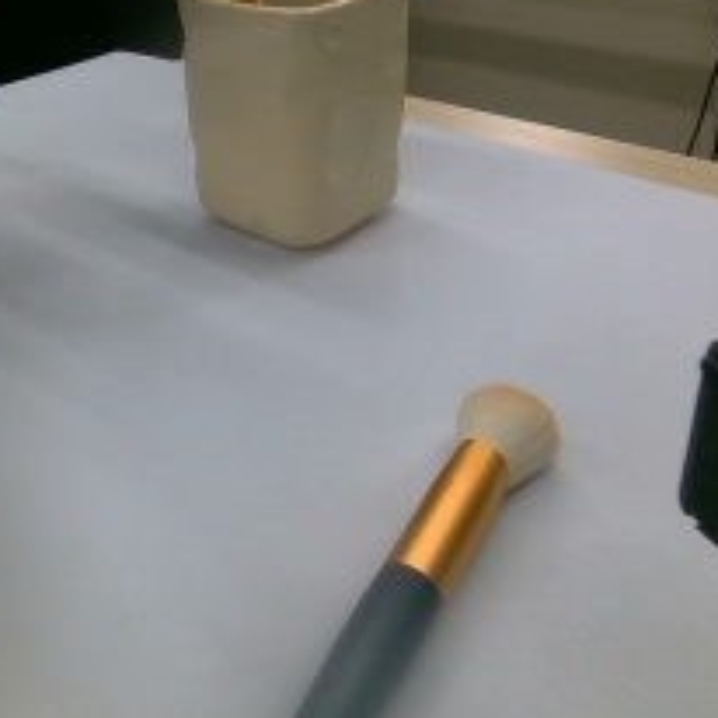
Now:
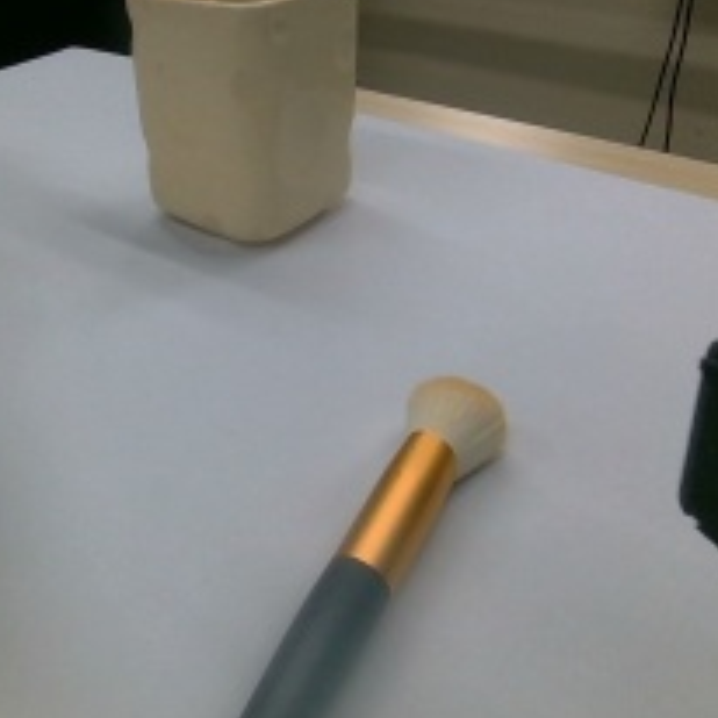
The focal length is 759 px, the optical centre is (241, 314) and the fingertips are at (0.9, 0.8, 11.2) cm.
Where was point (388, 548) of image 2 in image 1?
[440, 556]
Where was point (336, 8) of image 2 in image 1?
[388, 15]
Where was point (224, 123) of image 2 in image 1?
[275, 128]
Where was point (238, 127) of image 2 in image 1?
[289, 132]
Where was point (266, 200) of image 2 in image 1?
[314, 205]
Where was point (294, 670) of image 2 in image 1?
[346, 675]
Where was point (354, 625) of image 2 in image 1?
[406, 632]
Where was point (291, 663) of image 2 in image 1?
[342, 668]
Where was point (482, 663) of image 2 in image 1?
[535, 674]
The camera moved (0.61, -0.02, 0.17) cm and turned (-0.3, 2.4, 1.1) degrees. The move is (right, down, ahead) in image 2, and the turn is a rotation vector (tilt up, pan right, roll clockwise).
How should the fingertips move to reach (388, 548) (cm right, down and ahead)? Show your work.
Same point in image 1: (440, 556)
Lens distortion: small
With the camera's turn undone = (440, 556) rotated by (0.3, -2.4, -1.1) degrees = (411, 546)
Parallax in x = 411 − 388 = 23 px
Pixels from centre = 411 − 241 = 170 px
Depth = (focal length × move right − pixels from centre × move ahead) ÷ parallax = (759 × 0.61 − 170 × 0.17) ÷ 23 = (462.99 − 28.9) ÷ 23 = 434.09 ÷ 23 = 18.9 cm
Right of the camera = (x − centre x) × depth ÷ focal length = (388 − 241) × 18.9 ÷ 759 = 3.7 cm
Down from the camera = (y − centre y) × depth ÷ focal length = (548 − 314) × 18.9 ÷ 759 = 5.8 cm
From the fingertips = (right, down, depth) − fingertips = (3.7, 5.8, 18.9) − (0.9, 0.8, 11.2) = (2.8, 5.0, 7.7) cm
Between the fingers? no
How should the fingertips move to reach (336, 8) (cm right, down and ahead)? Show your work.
Same point in image 1: (388, 15)
Lens distortion: small
With the camera's turn undone = (388, 15) rotated by (0.3, -2.4, -1.1) degrees = (350, 10)
Parallax in x = 350 − 336 = 14 px
Pixels from centre = 350 − 241 = 109 px
Depth = (focal length × move right − pixels from centre × move ahead) ÷ parallax = (759 × 0.61 − 109 × 0.17) ÷ 14 = (462.99 − 18.53) ÷ 14 = 444.46 ÷ 14 = 31.7 cm
Right of the camera = (x − centre x) × depth ÷ focal length = (336 − 241) × 31.7 ÷ 759 = 4.0 cm
Down from the camera = (y − centre y) × depth ÷ focal length = (8 − 314) × 31.7 ÷ 759 = -12.8 cm
From the fingertips = (right, down, depth) − fingertips = (4.0, -12.8, 31.7) − (0.9, 0.8, 11.2) = (3.1, -13.6, 20.5) cm
Between the fingers? no
